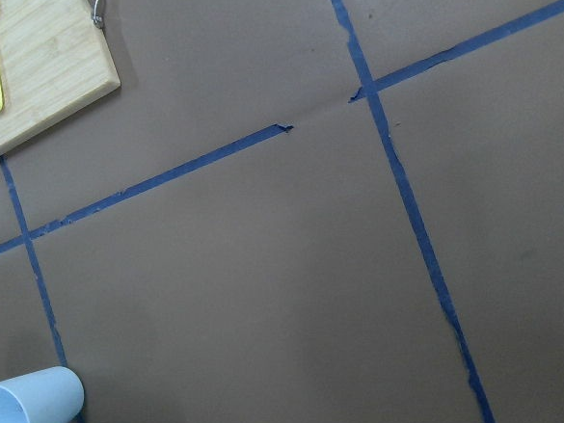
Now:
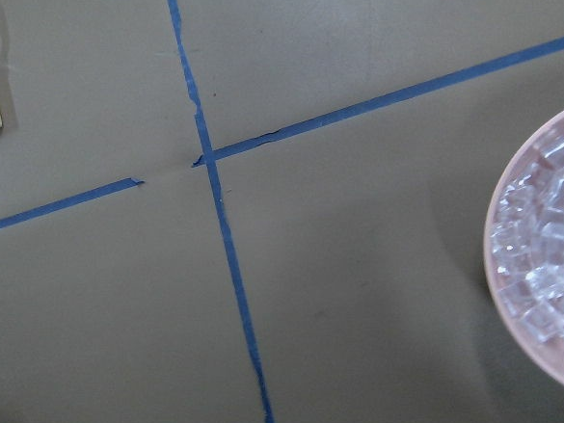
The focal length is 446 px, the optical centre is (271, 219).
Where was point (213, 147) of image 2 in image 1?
[373, 77]
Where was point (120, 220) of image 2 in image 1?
[269, 172]
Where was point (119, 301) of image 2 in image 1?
[275, 262]
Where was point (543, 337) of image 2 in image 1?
out of view
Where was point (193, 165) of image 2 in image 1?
[350, 100]
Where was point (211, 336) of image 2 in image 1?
[391, 291]
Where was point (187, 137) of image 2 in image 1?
[340, 69]
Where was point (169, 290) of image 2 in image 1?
[334, 244]
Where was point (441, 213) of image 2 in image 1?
out of view
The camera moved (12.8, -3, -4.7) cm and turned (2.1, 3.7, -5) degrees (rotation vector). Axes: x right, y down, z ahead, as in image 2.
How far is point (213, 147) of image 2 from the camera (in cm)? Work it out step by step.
In image 1: (373, 77)
Lens distortion: small
With the camera's turn undone = (373, 77) rotated by (-2.1, -3.7, 5) degrees = (353, 104)
Parallax in x = 353 - 213 = 140 px
Pixels from centre = 353 - 271 = 82 px
Depth = (focal length * move right - pixels from centre * move ahead) / parallax = (446 * 12.8 - 82 * (-4.7)) / 140 = (5708.8 - (-385.4)) / 140 = 6094.2 / 140 = 43.5 cm
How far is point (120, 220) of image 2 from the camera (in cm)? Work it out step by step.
In image 1: (269, 172)
Lens distortion: small
With the camera's turn undone = (269, 172) rotated by (-2.1, -3.7, 5) degrees = (244, 187)
Parallax in x = 244 - 120 = 124 px
Pixels from centre = 244 - 271 = -27 px
Depth = (focal length * move right - pixels from centre * move ahead) / parallax = (446 * 12.8 - (-27) * (-4.7)) / 124 = (5708.8 - 126.9) / 124 = 5581.9 / 124 = 45.0 cm
